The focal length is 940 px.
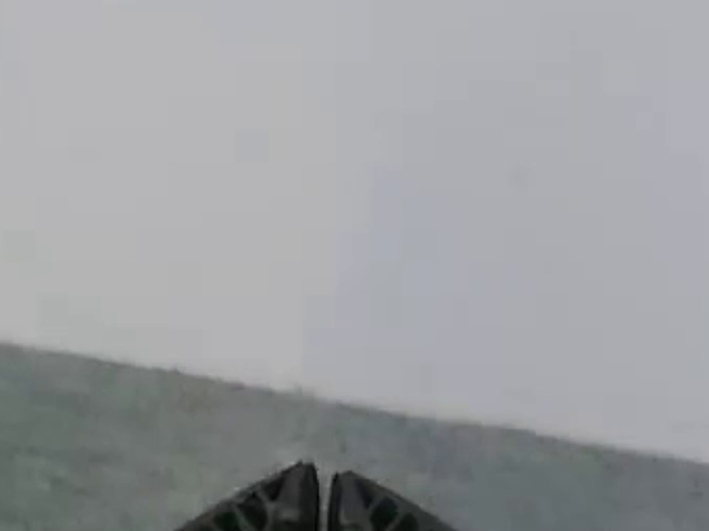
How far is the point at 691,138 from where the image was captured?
17.09 inches

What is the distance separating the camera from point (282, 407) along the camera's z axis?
0.493 m

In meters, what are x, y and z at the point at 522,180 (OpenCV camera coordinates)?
(0.082, -0.042, 0.456)

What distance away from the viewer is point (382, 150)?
0.462 meters

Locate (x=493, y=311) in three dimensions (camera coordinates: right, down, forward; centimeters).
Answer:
(7.2, 2.4, 48.6)

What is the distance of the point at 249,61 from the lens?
1.496 feet

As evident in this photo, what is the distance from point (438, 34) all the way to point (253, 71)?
9.1 centimetres

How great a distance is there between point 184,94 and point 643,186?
8.93 inches

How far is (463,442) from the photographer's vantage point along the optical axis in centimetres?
47.9

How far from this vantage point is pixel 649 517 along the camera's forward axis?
434 millimetres

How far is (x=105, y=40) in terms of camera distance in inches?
18.19

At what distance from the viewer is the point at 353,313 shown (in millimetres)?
497

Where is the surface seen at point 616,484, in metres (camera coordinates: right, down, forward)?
(0.129, 0.108, 0.456)

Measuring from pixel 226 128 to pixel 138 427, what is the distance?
15.3cm

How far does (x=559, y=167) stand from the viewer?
451 millimetres

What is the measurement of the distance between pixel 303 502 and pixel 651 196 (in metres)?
0.364

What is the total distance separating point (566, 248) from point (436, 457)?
12.2 cm

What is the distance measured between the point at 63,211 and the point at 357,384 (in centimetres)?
18.0
